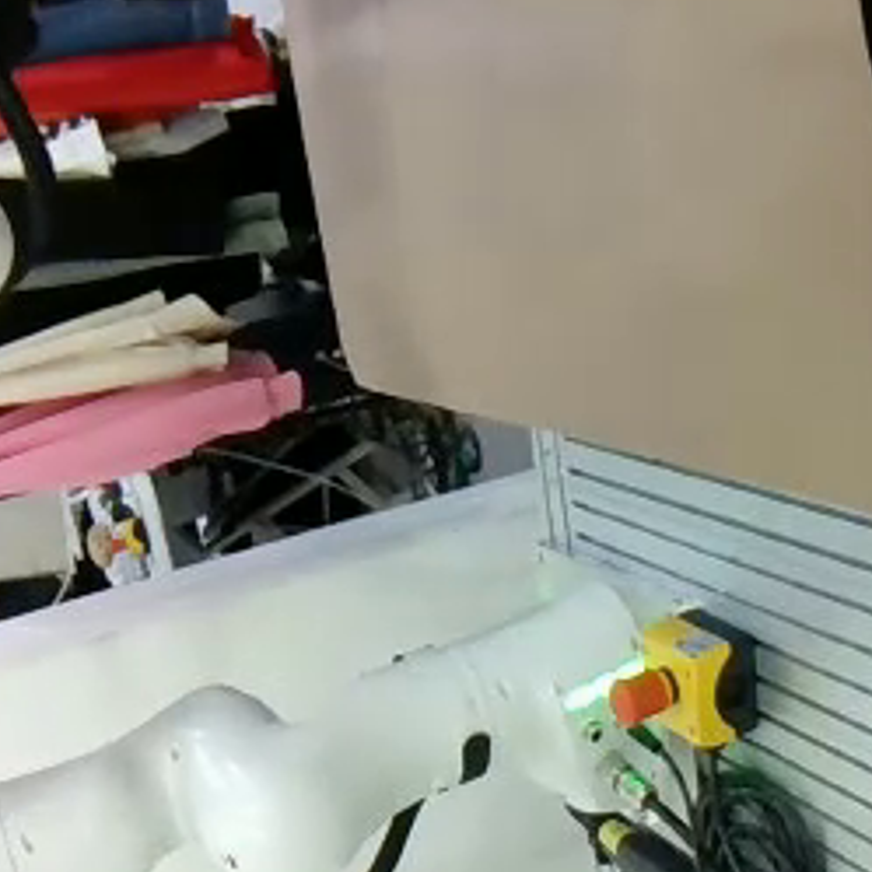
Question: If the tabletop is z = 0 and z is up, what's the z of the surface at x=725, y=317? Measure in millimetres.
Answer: The surface at x=725, y=317 is 0 millimetres above the tabletop.

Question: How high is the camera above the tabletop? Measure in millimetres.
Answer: The lens's height over the tabletop is 374 millimetres.

